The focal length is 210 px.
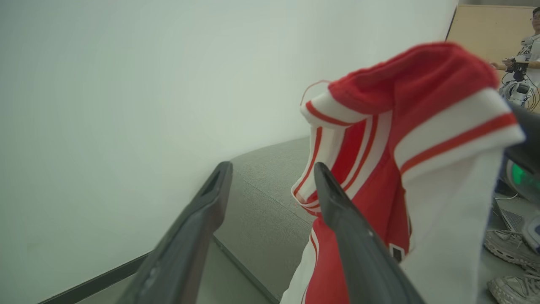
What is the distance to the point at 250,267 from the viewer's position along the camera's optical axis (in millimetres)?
523

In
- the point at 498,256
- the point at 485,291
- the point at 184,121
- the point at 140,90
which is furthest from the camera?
the point at 498,256

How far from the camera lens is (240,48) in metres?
0.541

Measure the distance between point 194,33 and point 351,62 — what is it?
2.450ft

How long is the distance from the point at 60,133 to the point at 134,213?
0.838 ft

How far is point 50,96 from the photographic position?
328mm

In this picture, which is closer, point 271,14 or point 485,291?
point 271,14

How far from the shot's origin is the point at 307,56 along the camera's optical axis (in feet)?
2.376

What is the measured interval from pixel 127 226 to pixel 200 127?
1.065 ft

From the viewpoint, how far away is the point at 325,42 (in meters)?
0.761

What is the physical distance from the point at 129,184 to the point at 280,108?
51.7 centimetres

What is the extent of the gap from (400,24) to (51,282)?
1.747 meters

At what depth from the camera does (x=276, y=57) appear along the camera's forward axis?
0.633 metres

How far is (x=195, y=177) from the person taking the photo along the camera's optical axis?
0.617 m

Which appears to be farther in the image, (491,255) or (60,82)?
(491,255)

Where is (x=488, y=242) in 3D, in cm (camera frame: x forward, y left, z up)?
(83.4, -93.9, -35.3)

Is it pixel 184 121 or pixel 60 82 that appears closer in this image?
pixel 60 82

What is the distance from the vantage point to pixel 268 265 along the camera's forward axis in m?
0.475

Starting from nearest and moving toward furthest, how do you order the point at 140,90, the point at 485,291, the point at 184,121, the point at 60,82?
the point at 60,82, the point at 140,90, the point at 184,121, the point at 485,291

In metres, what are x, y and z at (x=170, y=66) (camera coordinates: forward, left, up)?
(0.445, 0.221, 0.209)

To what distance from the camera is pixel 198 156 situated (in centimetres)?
59.5

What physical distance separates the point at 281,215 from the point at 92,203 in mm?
426

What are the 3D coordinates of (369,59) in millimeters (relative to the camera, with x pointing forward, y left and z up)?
(1042, -504, 526)
